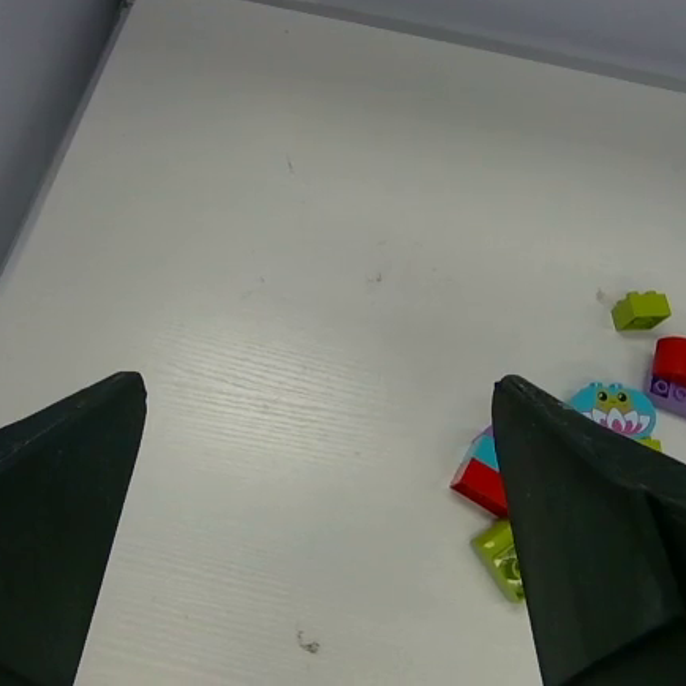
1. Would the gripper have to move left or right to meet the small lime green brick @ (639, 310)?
right
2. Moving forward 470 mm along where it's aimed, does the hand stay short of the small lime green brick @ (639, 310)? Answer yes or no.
no
